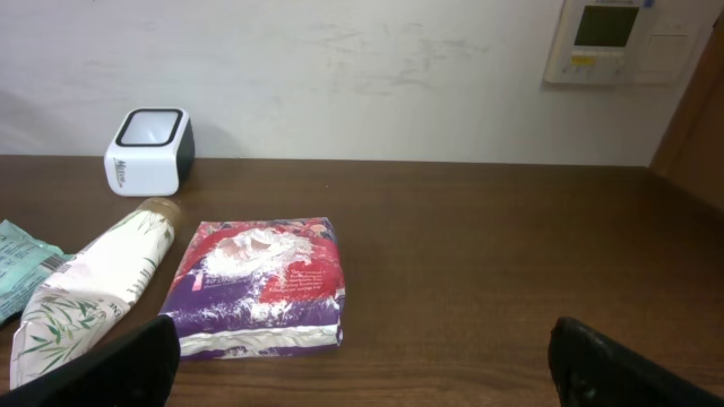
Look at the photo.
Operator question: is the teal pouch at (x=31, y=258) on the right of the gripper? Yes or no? no
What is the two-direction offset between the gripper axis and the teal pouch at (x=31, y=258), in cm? left by 28.5 centimetres / down by 10.4 centimetres
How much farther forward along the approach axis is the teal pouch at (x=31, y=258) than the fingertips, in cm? 19.2 centimetres
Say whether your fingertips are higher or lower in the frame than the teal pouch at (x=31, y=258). lower
